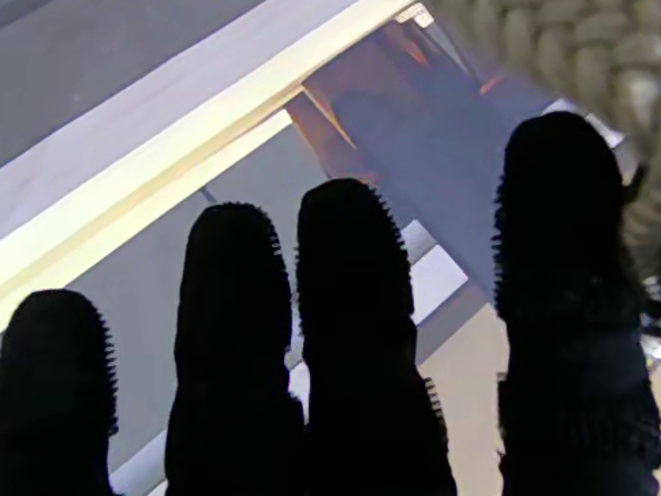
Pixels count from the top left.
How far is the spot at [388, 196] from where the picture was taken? 41.8 centimetres.
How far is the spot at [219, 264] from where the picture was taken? 11.3 centimetres.
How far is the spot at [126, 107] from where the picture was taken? 41.0 centimetres.
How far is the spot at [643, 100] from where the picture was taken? 7.4 centimetres.
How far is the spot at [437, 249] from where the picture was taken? 41.5 centimetres.
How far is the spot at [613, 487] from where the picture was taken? 10.9 centimetres.
